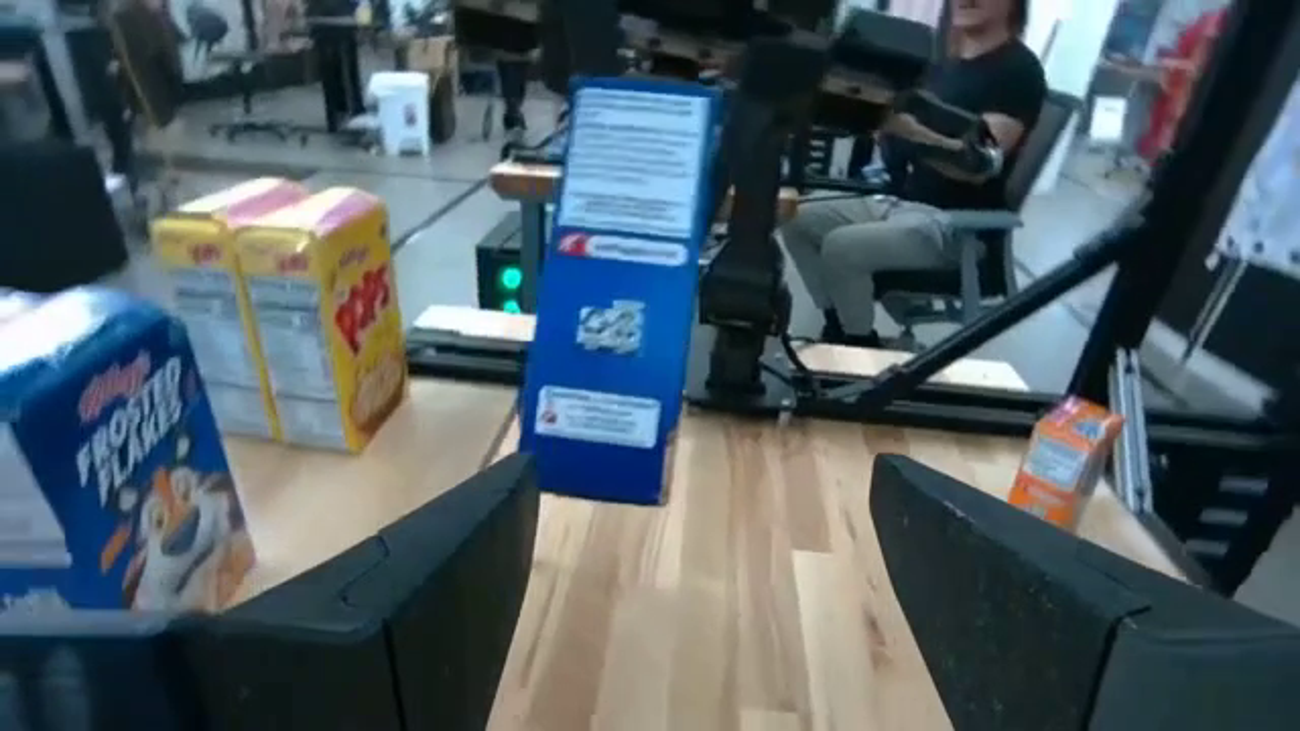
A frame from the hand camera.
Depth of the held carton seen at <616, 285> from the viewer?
approx. 18.0 centimeters
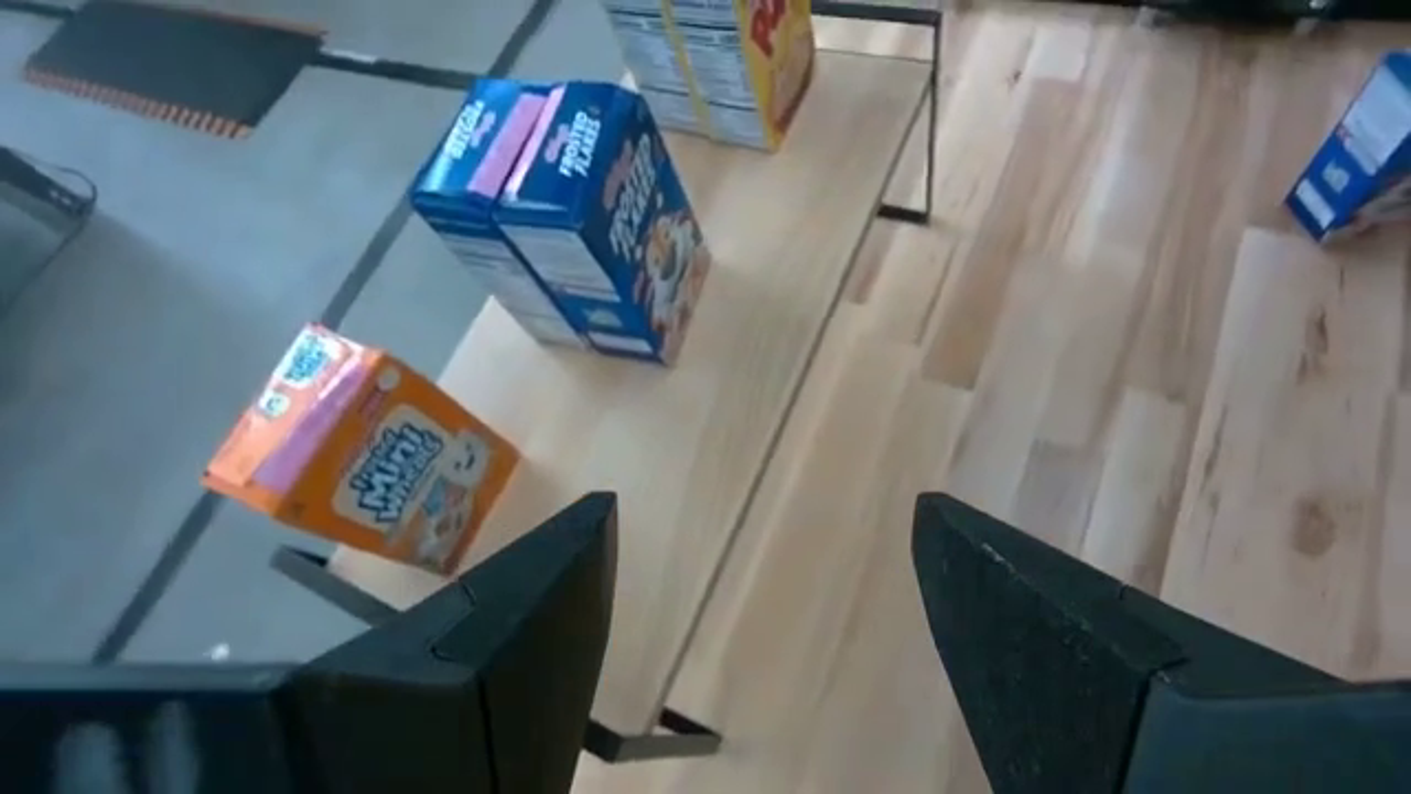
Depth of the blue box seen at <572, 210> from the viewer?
approx. 27.0 centimeters
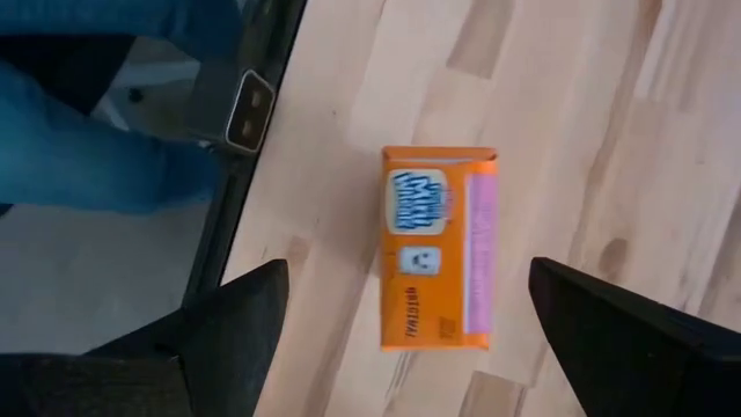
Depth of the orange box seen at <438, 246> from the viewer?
approx. 12.6 centimeters
